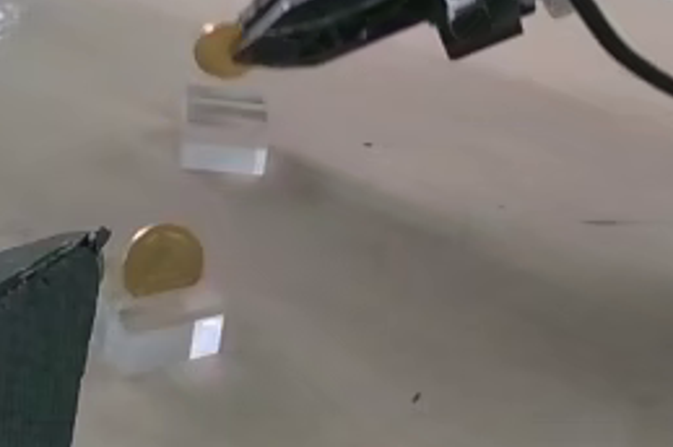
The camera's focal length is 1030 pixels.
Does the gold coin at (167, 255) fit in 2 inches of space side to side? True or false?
true
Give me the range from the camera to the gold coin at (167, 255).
11.0 inches, roughly.
